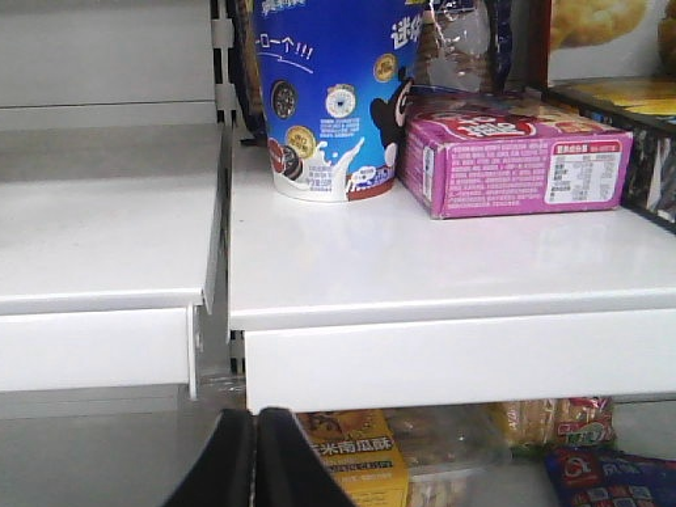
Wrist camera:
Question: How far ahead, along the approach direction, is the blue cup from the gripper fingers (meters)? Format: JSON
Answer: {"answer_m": 0.223}

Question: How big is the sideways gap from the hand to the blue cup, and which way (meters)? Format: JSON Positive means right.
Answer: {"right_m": 0.037}

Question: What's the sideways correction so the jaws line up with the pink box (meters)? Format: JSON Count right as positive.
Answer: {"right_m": 0.119}

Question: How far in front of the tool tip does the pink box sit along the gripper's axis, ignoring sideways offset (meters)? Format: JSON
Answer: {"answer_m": 0.190}

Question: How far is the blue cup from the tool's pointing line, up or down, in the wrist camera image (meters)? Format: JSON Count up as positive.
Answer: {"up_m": 0.049}

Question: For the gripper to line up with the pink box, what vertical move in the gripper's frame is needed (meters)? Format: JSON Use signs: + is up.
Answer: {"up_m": 0.023}

